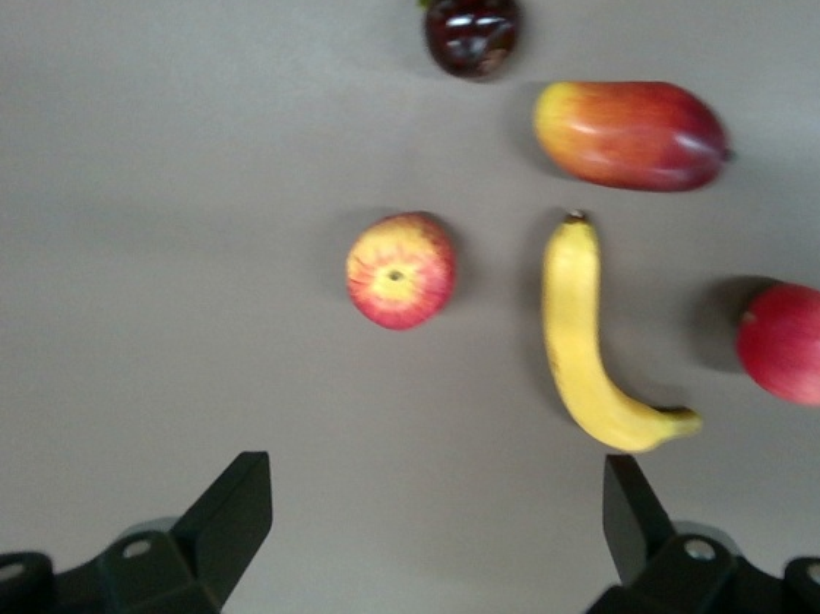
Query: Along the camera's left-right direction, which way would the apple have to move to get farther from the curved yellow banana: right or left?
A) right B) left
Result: B) left
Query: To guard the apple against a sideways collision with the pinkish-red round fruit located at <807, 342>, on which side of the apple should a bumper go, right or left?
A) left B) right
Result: B) right
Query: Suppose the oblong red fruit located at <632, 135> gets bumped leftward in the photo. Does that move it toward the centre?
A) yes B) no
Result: A) yes
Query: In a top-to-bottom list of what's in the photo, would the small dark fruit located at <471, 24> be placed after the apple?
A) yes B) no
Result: B) no
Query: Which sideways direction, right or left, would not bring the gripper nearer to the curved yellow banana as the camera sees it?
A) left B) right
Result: A) left
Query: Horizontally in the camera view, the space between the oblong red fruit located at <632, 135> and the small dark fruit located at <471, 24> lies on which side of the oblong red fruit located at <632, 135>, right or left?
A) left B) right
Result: A) left
